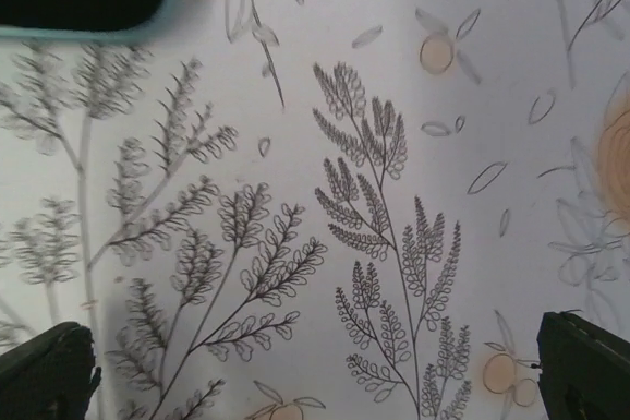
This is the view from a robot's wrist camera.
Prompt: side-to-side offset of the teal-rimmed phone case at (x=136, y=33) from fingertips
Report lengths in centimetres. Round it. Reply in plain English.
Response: To line the gripper up with the teal-rimmed phone case at (x=136, y=33), it needs to move 4 cm left.

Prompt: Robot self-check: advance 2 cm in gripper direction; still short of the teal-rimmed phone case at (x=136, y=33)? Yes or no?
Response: yes

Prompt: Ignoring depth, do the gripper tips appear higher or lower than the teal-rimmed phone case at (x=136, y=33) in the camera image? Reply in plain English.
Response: The gripper tips are lower in the camera image.

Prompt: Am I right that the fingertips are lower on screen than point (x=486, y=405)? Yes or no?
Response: No.

